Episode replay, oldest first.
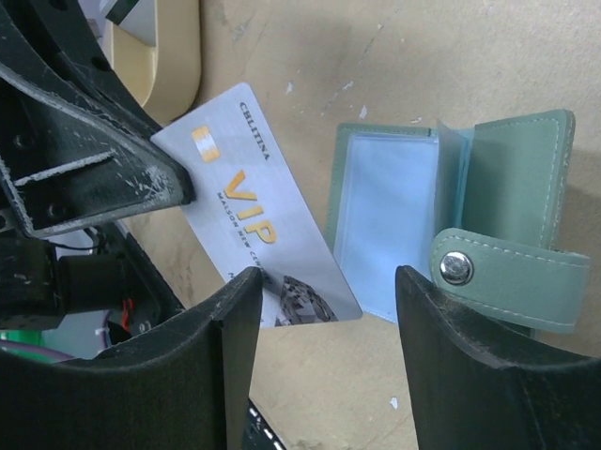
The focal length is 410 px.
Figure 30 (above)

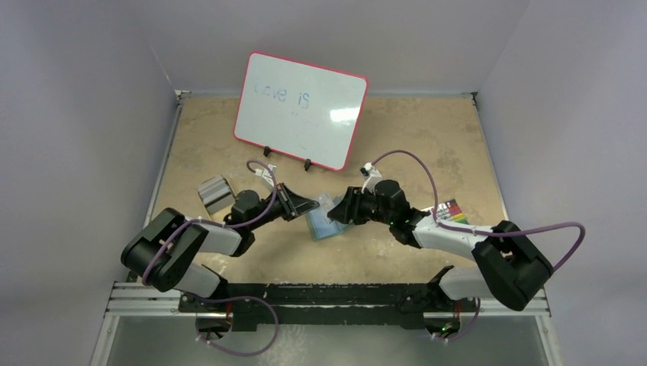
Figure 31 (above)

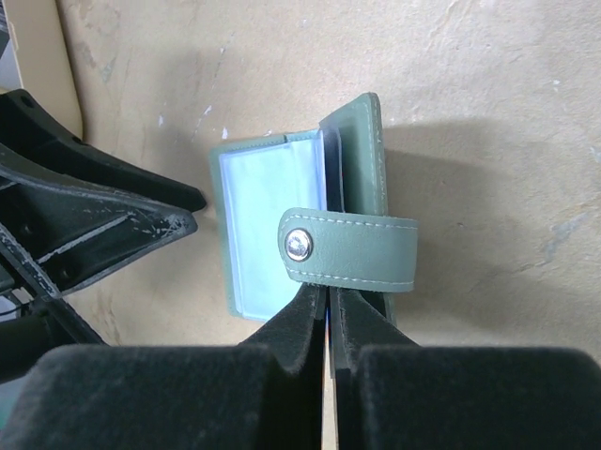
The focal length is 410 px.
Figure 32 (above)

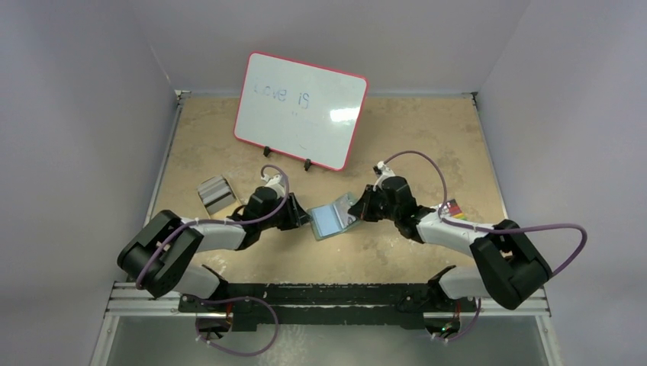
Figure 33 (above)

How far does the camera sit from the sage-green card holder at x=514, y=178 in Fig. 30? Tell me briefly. That's 12.0 cm.
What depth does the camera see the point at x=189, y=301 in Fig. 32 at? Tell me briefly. Roughly 29.8 cm from the viewpoint.
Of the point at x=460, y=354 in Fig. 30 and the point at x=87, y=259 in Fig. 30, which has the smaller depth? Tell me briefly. The point at x=460, y=354 in Fig. 30, by the look of it.
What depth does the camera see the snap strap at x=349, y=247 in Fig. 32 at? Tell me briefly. It's 11.9 cm away.
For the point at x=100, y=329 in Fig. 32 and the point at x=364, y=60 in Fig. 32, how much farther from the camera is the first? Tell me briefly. The point at x=100, y=329 in Fig. 32 is farther by 22.7 cm.
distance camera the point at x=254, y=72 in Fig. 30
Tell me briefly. Estimated at 31.2 cm.
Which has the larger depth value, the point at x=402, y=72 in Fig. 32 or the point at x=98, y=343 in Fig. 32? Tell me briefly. Looks like the point at x=98, y=343 in Fig. 32.
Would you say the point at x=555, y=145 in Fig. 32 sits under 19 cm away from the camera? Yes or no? yes
